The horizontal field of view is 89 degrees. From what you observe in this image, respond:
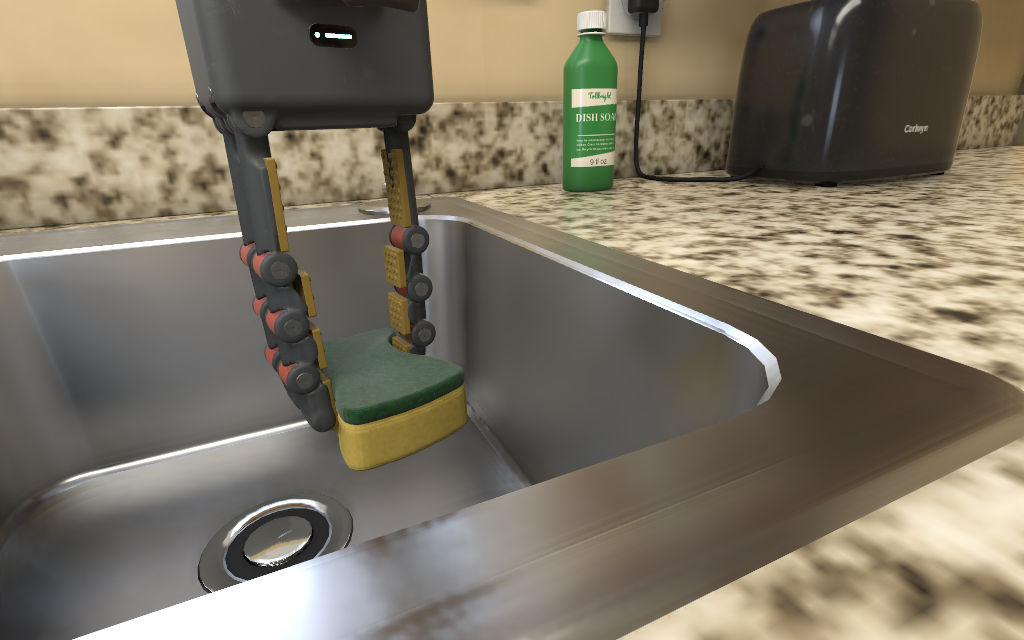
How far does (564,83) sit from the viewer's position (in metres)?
0.561

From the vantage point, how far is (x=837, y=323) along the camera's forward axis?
0.193m

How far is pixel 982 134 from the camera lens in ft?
3.453

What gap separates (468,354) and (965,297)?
34.2 centimetres

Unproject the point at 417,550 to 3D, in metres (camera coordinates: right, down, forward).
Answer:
(-0.018, 0.043, 0.098)

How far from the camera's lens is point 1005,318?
0.204 m

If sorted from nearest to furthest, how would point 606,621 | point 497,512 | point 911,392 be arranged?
point 606,621
point 497,512
point 911,392

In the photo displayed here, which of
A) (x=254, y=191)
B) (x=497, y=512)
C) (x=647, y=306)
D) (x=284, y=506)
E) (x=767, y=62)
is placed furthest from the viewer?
(x=767, y=62)

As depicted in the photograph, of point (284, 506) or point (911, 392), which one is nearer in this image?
point (911, 392)

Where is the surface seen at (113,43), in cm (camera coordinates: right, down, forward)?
(-35.9, -24.9, 46.8)

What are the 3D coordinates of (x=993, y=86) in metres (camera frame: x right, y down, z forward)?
(0.973, -0.472, 1.051)

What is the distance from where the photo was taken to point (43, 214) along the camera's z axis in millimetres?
469

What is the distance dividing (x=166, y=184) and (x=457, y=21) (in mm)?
350

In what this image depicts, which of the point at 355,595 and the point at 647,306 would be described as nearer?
the point at 355,595

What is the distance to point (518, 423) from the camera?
1.268 feet

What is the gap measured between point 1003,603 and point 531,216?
397 mm

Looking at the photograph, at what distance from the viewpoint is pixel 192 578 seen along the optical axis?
12.13 inches

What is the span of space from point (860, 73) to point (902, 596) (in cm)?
61.1

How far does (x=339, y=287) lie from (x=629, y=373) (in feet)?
0.945

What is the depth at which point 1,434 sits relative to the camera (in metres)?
0.360

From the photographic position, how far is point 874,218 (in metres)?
0.402

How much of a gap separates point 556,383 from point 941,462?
219 millimetres
